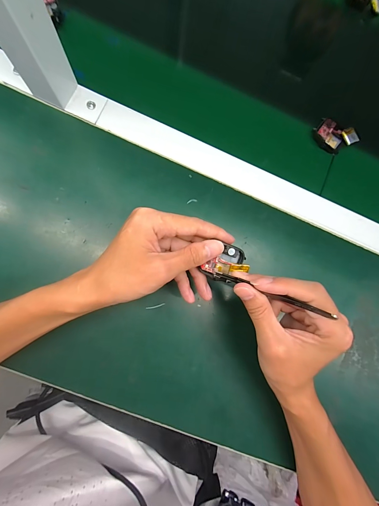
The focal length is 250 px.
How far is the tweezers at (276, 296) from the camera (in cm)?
22.1
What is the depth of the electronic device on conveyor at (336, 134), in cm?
35.3
